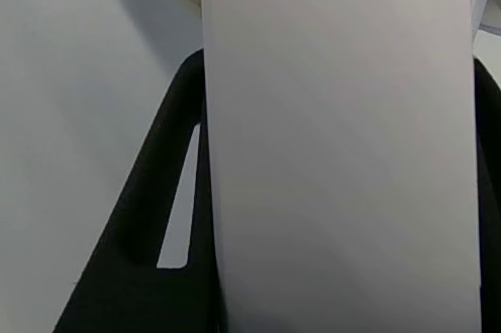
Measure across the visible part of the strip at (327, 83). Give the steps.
Real span ≈ 3.2 cm
Opposite edges: (206, 88), (471, 78)
Span in pixels = √((471 − 206)² + (88 − 78)²) = 265 px
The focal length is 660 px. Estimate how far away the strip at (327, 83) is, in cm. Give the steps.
Distance = focal length × real span / span in pixels = 660 × 3.2 / 265 = 8.0 cm
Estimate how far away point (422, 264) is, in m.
0.08
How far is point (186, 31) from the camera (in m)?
0.20
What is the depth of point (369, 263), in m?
0.08
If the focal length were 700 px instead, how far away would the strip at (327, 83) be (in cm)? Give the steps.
Distance = focal length × real span / span in pixels = 700 × 3.2 / 265 = 8.5 cm
